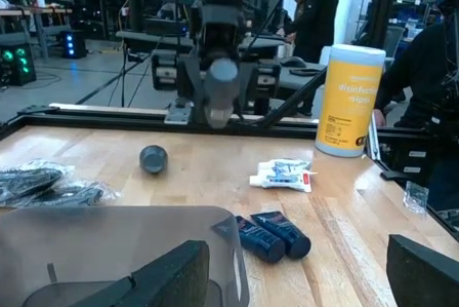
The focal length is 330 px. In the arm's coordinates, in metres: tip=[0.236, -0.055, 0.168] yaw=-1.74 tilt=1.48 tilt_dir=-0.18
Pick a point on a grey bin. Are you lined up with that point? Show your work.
Grey bin: at (120, 246)
Spot straight below the gripper: below the image
Gap right in the image ≈ -0.136 m
Gap up in the image ≈ 0.169 m
Image right, in the arm's axes = (cos(yaw), sin(yaw)) = (cos(-1.74), sin(-1.74)) = (-0.168, -0.986)
Image up, in the arm's axes = (-sin(yaw), cos(yaw)) = (0.986, -0.168)
Move = gap right * image right + gap up * image up = -0.136 * (-0.168, -0.986) + 0.169 * (0.986, -0.168) = (0.189, 0.106) m
New position = tip + move = (0.236, -0.055) + (0.189, 0.106) = (0.425, 0.051) m
Distance to move = sqrt(0.189^2 + 0.106^2) = 0.217 m
Lined up (within 0.02 m)? 0.217 >= 0.02, so no
